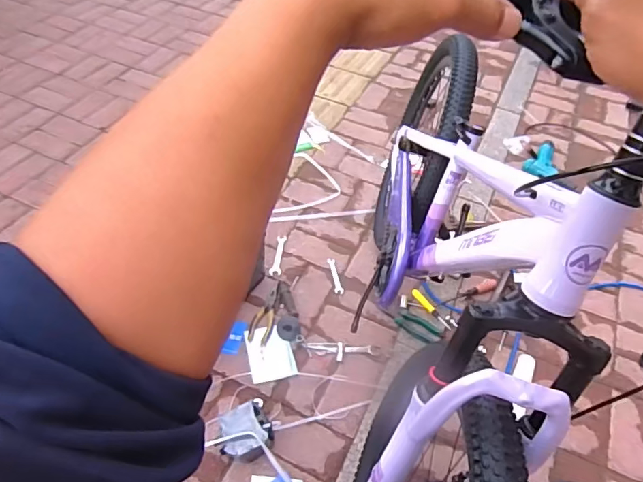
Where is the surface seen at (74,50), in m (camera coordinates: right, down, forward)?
(-1.050, -0.812, 2.115)

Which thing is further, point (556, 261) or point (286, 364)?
point (286, 364)

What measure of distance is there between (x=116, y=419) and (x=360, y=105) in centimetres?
185.8

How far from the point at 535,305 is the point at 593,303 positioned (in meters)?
0.996

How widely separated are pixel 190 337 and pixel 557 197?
0.444m

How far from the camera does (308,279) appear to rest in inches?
52.28

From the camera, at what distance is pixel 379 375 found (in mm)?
1171

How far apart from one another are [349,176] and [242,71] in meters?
1.409

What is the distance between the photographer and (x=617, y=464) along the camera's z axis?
105.7 cm

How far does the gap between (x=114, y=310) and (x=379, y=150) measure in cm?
160.9

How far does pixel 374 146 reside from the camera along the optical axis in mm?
1747

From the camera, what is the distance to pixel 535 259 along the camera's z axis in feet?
1.710

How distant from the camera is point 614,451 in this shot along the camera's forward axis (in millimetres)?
1080

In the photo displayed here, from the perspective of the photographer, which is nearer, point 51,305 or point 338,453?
point 51,305

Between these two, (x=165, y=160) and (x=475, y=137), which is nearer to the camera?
(x=165, y=160)

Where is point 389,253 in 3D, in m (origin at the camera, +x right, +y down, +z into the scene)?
(0.135, 0.025, 0.991)

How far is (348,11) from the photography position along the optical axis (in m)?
0.239

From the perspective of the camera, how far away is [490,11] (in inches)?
10.81

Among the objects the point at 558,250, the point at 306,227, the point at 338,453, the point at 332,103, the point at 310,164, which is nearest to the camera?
the point at 558,250

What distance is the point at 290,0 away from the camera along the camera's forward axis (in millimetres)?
224

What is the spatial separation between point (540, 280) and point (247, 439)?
686 mm

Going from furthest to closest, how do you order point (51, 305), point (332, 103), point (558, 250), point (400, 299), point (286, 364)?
point (332, 103) > point (400, 299) > point (286, 364) > point (558, 250) > point (51, 305)

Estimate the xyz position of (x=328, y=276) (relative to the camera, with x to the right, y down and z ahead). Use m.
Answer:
(0.019, 0.096, 1.340)
